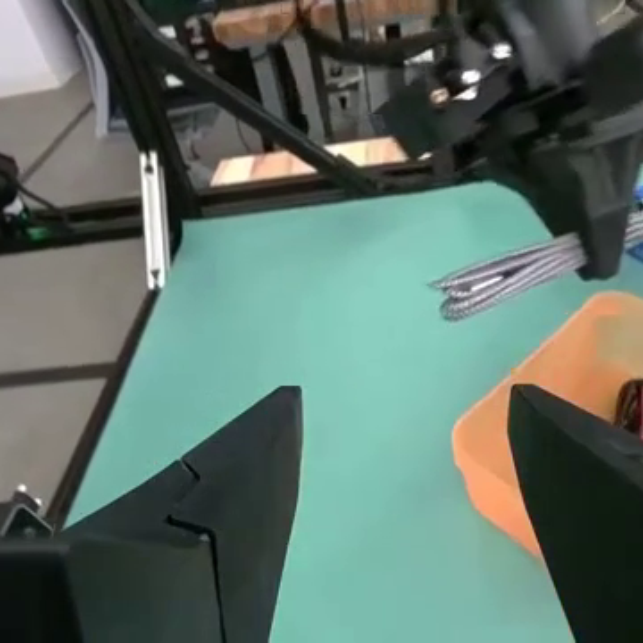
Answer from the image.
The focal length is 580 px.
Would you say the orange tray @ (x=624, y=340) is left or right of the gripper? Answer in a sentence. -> To grasp the orange tray @ (x=624, y=340), the jaws have to slide right.
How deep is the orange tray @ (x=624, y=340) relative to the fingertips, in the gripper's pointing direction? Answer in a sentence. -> The axial distance from the jaws to the orange tray @ (x=624, y=340) is 31.2 cm.
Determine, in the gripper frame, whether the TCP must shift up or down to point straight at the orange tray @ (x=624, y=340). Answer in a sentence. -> In gripper coordinates, the vertical direction toward the orange tray @ (x=624, y=340) is down.
